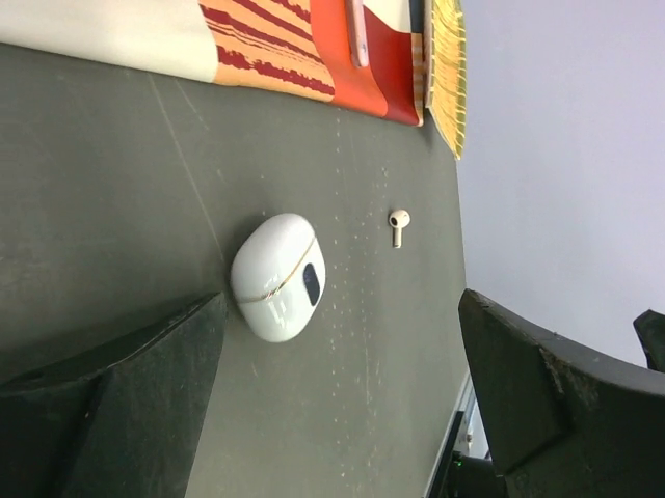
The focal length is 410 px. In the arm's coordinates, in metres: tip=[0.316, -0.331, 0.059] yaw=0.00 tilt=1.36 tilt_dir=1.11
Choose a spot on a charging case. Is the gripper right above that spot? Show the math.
Charging case: at (278, 277)
Where the gripper would land: (287, 303)
Gap right in the picture ≈ -0.006 m
Gap up in the picture ≈ 0.010 m
Picture right, in the arm's axes = (cos(yaw), sin(yaw)) = (cos(0.00), sin(0.00)) = (1.000, 0.000)
Picture up, in the arm's axes = (-sin(yaw), cos(yaw)) = (0.000, 1.000)
Move = gap right × picture right + gap up × picture up = -0.006 × (1.000, 0.000) + 0.010 × (0.000, 1.000) = (-0.006, 0.010) m
Goal = tip + move = (0.316, -0.331) + (-0.006, 0.010) = (0.310, -0.321) m
Distance to move = √((-0.006)² + 0.010²) = 0.012 m
Lined up (within 0.02 m)? 0.012 < 0.02, so yes
